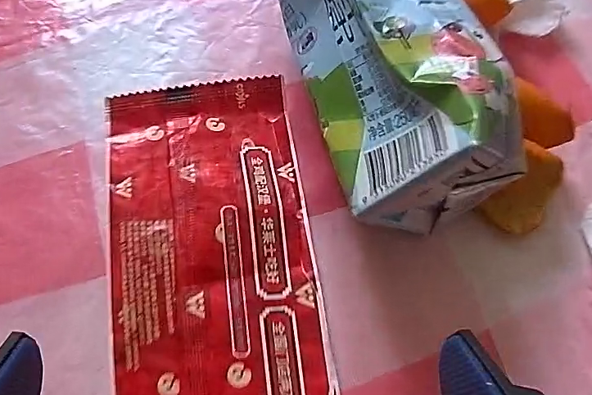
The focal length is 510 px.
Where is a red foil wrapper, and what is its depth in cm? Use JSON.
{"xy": [225, 394], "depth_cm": 14.0}
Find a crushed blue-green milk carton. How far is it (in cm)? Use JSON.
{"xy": [407, 79], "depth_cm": 13.4}
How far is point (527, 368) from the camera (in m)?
0.139
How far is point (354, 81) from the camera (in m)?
0.153
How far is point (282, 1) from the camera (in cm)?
18.5
